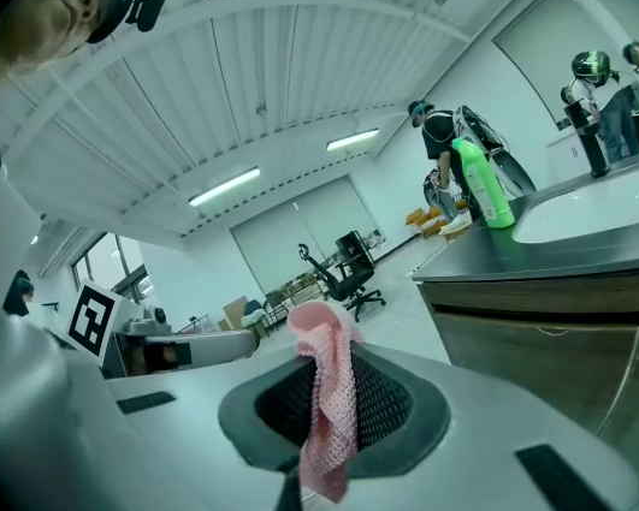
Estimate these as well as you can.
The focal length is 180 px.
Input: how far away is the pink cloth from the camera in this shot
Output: roughly 0.08 metres
